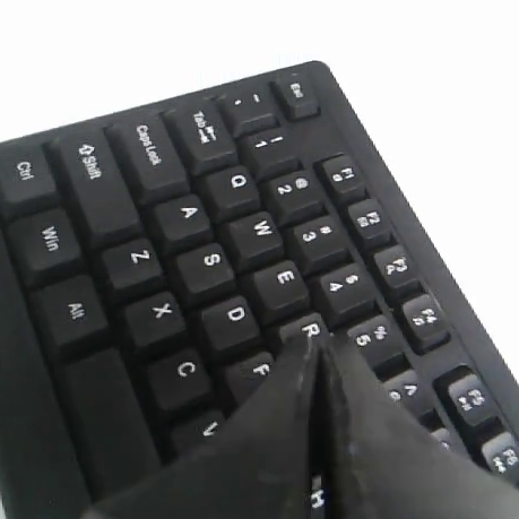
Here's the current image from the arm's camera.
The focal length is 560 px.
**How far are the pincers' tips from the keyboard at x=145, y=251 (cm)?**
7.8

